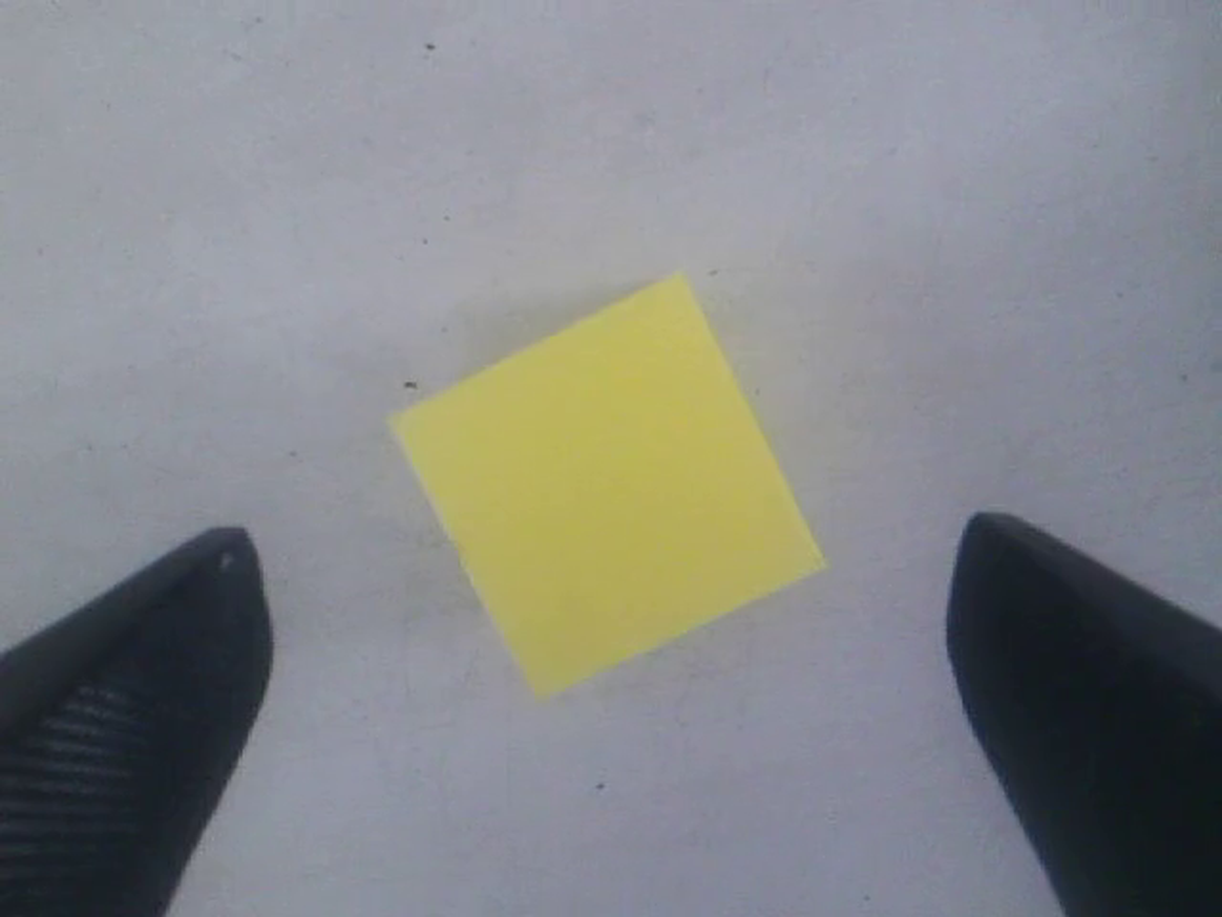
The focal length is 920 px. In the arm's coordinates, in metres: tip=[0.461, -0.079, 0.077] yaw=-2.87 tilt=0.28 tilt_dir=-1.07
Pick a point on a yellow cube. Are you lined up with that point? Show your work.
Yellow cube: pixel (608, 480)
Where the gripper would land: (606, 551)
Gap right in the image ≈ -0.001 m
Gap up in the image ≈ 0.013 m
Image right, in the arm's axes = (cos(yaw), sin(yaw)) = (cos(-2.87), sin(-2.87)) = (-0.963, -0.268)
Image up, in the arm's axes = (-sin(yaw), cos(yaw)) = (0.268, -0.963)
Move = gap right * image right + gap up * image up = -0.001 * (-0.963, -0.268) + 0.013 * (0.268, -0.963) = (0.004, -0.012) m
Goal = tip + move = (0.461, -0.079) + (0.004, -0.012) = (0.465, -0.091) m
Distance to move = sqrt(0.004^2 + (-0.012)^2) = 0.013 m
Lined up (within 0.02 m)? 0.013 < 0.02, so yes
